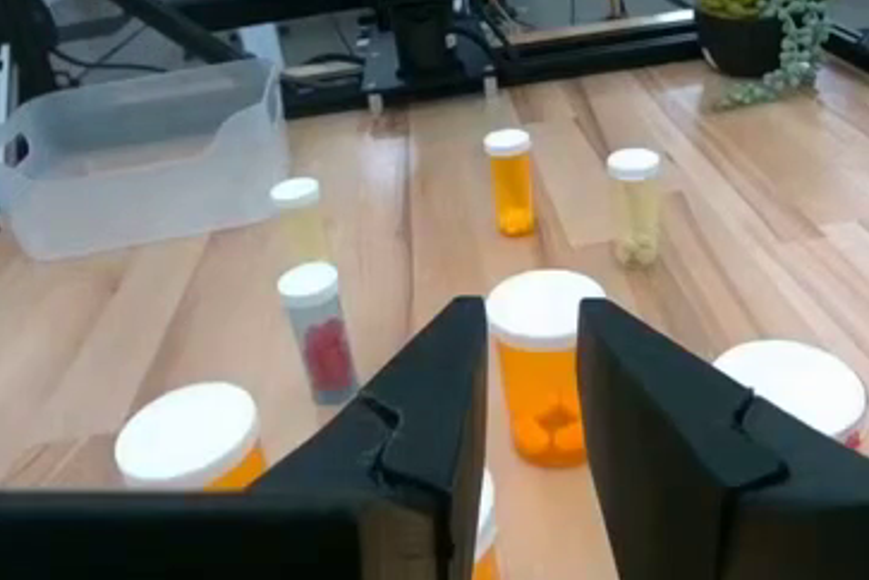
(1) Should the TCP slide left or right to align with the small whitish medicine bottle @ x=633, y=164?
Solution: right
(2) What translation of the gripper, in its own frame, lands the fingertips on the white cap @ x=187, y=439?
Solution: 0.098 meters left, 0.105 meters down, 0.108 meters forward
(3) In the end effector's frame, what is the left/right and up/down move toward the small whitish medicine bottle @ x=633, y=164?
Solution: 0.077 meters right, 0.071 meters down
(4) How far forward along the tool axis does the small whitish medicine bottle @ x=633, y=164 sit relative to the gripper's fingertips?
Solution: around 0.287 meters
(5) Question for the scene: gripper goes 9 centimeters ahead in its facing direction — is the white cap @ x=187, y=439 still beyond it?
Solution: yep
